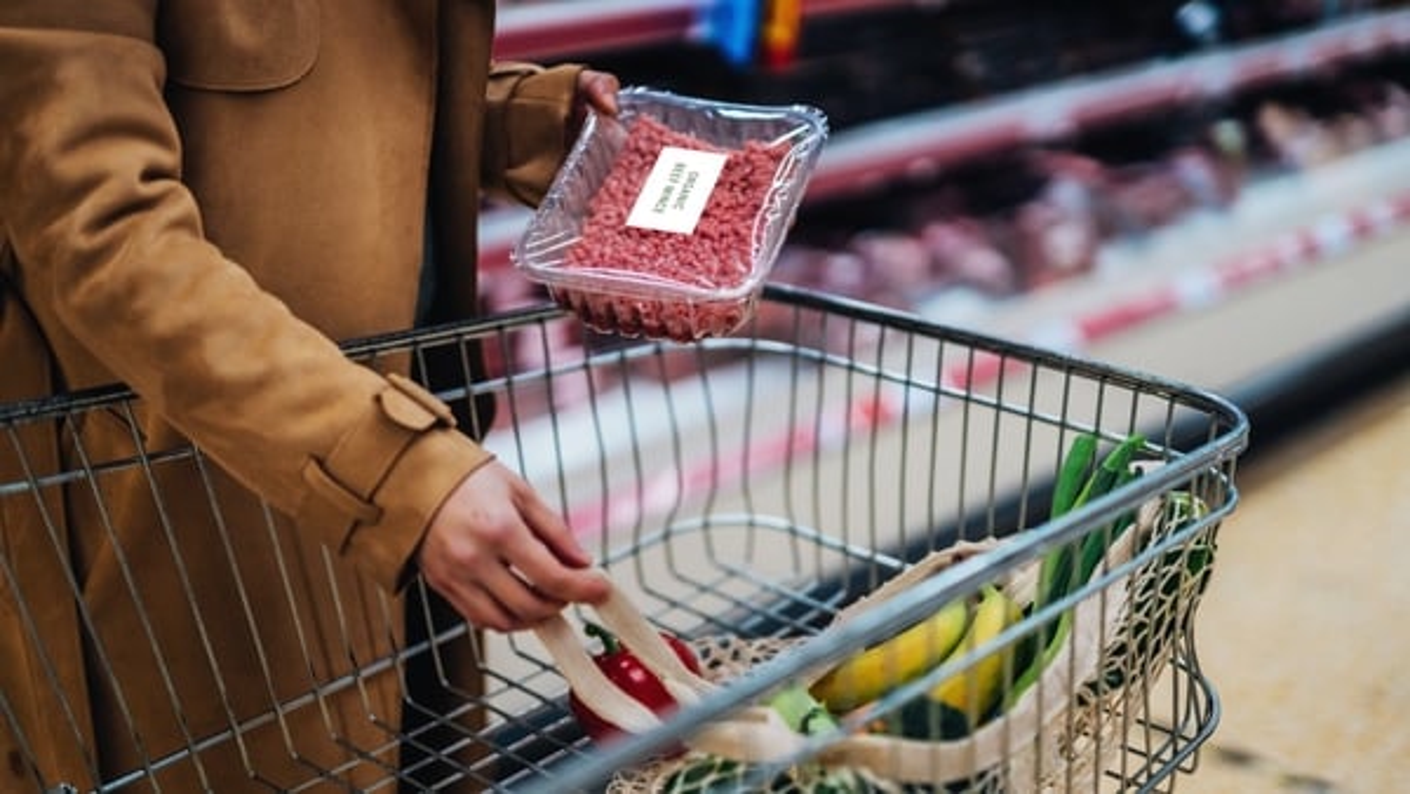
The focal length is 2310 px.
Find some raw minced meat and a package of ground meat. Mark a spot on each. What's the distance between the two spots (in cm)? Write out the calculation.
Raw minced meat: at (675, 250), depth ≈ 156.1 cm
Package of ground meat: at (670, 212), depth ≈ 158.2 cm
Gap in the image plane ≈ 2.7 cm
Depth gap = 158.2 - 156.1 = 2.1 cm
Straight-line distance = sqrt(gap in the image plane^2 + depth gap^2) = sqrt(2.7^2 + 2.1^2) = 3.4 cm
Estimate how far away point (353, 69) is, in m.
1.510
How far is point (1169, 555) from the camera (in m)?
1.403
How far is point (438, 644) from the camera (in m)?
1.740
